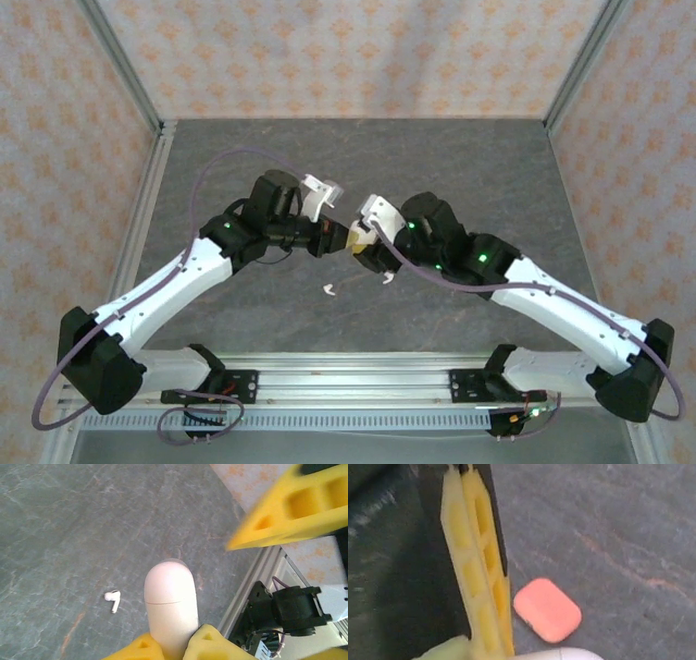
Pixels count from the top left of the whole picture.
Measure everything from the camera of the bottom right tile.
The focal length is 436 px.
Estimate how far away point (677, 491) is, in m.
0.52
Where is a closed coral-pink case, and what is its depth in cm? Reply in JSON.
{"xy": [548, 609], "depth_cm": 38.8}
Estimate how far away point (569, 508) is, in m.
0.48
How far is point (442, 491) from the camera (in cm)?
8.6
